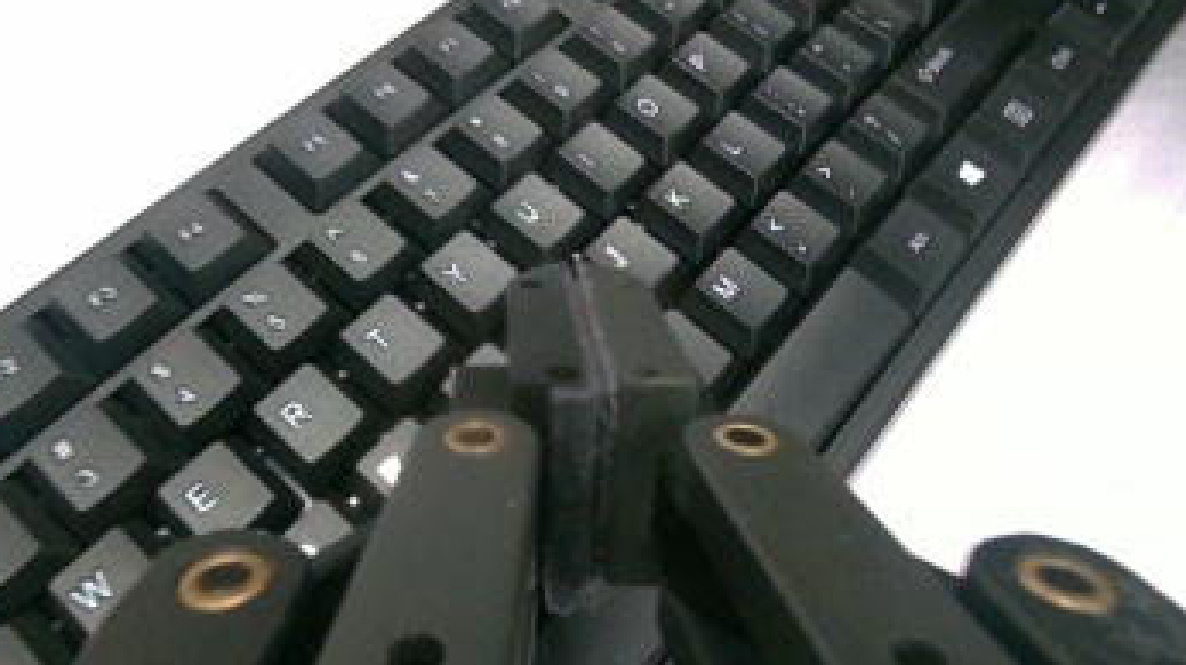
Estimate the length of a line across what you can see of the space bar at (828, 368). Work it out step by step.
Physical span ≈ 1.6 cm
Opposite edges: (790, 338), (862, 395)
Apparent span = sqrt((862 - 790)^2 + (395 - 338)^2) = 92 px
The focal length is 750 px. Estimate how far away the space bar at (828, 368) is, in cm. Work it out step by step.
Depth = focal length * physical span / apparent span = 750 * 1.6 / 92 = 13.0 cm
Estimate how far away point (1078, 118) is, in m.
0.169
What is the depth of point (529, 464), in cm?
7.1
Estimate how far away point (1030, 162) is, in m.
0.158
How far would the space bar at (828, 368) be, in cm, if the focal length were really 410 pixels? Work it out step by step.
Depth = focal length * physical span / apparent span = 410 * 1.6 / 92 = 7.1 cm
